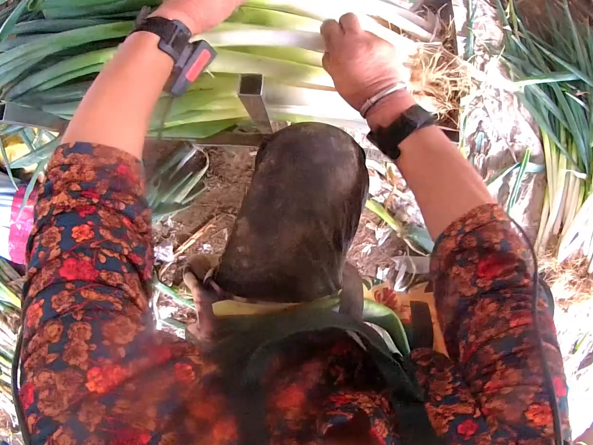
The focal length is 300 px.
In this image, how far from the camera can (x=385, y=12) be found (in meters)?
0.388

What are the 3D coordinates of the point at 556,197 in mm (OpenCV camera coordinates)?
(825, -80, 678)

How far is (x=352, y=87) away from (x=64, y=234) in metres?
0.298

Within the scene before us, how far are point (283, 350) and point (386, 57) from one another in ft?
1.014

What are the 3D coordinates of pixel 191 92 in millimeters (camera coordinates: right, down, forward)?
(-140, -174, 357)

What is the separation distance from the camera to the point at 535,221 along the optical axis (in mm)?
739

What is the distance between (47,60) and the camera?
282mm

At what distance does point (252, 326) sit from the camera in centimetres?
28.8

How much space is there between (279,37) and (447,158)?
0.766 ft

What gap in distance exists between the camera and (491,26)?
0.654 meters

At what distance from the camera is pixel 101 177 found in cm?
18.9

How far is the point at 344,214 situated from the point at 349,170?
45 mm

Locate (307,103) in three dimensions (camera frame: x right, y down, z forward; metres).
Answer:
(0.020, -0.211, 0.500)

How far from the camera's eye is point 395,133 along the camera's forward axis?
28.3cm

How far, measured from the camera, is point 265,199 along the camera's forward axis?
295mm

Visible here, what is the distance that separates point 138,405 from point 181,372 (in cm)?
4.1

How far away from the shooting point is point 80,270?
0.146 meters
